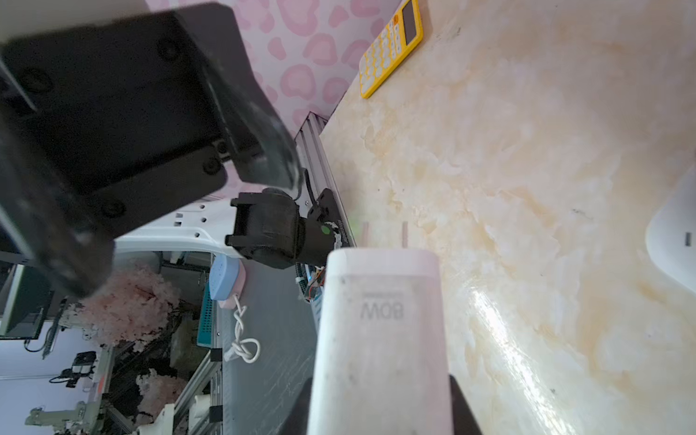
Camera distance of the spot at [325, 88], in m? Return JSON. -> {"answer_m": 0.664}
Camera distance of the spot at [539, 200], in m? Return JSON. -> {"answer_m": 0.260}
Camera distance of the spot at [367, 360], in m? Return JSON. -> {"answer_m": 0.068}
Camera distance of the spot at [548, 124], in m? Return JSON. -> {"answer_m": 0.267}
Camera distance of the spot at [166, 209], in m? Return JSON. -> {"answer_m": 0.147}
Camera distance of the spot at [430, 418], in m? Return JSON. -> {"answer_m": 0.062}
